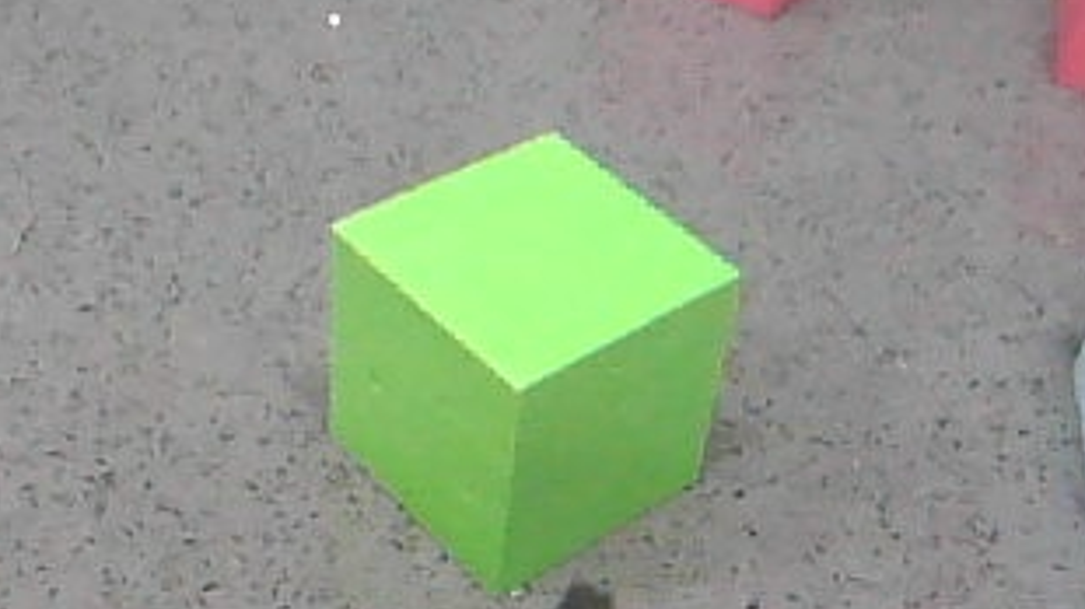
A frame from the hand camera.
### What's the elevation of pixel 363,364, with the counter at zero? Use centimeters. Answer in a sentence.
Pixel 363,364 is 3.3 centimeters above the counter.

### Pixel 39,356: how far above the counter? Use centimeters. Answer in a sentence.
Measured up from the counter, pixel 39,356 is at 0.0 centimeters.

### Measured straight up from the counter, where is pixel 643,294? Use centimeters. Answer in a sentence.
Pixel 643,294 is 6.1 centimeters above the counter.

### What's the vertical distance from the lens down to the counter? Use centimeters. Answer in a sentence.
The camera is 27.8 centimeters above the counter.

